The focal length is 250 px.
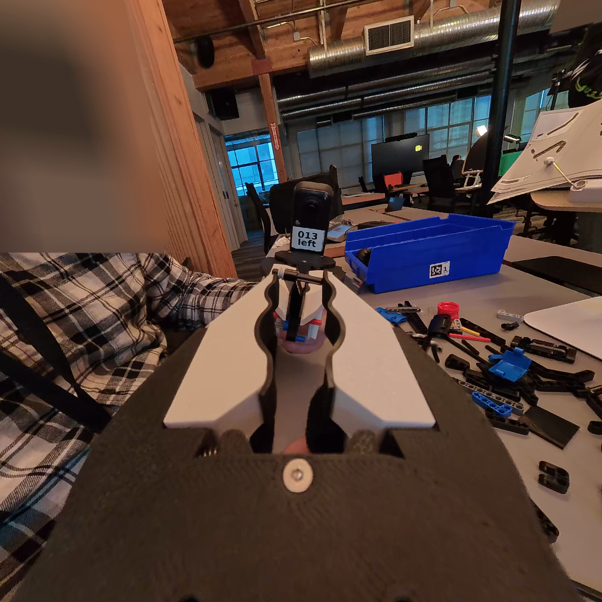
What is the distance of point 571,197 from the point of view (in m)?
0.292

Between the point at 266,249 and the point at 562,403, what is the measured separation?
235.0 cm

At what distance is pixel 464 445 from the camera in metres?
0.058

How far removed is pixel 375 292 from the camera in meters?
0.529

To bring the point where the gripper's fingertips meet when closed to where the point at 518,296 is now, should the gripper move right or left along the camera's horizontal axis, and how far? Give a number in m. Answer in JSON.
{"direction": "right", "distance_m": 0.368}

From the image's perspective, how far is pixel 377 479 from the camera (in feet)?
0.160

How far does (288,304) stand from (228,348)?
10.9 cm

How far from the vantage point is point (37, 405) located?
20.2cm

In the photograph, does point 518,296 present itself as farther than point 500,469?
Yes

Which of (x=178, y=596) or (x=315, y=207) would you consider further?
(x=315, y=207)

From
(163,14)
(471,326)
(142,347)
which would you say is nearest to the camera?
(142,347)

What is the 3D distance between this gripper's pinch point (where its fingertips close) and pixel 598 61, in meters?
1.340

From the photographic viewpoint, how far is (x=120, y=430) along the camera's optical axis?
60 millimetres

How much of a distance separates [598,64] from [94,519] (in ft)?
4.779

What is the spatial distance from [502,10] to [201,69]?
510.7 centimetres

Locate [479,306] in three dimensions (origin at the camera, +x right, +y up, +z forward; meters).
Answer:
(0.297, -0.010, 0.421)

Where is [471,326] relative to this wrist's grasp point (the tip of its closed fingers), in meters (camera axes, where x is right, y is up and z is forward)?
(0.246, -0.052, 0.213)

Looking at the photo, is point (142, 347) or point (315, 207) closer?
point (315, 207)

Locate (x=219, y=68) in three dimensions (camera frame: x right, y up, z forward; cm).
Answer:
(-136.0, 390.7, 423.9)

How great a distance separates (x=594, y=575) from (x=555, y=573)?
0.641 feet

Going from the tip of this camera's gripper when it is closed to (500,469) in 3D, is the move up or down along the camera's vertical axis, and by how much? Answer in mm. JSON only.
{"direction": "down", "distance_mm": 51}

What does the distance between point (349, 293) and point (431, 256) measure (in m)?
0.457

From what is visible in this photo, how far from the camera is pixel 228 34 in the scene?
3979 millimetres

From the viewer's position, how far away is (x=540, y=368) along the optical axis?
0.271 m

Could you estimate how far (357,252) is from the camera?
683 millimetres

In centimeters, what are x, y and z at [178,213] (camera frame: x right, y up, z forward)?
(-33.8, 24.2, 69.6)

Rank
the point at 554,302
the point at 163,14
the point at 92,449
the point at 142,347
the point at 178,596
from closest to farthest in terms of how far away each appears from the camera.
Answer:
the point at 178,596, the point at 92,449, the point at 142,347, the point at 554,302, the point at 163,14
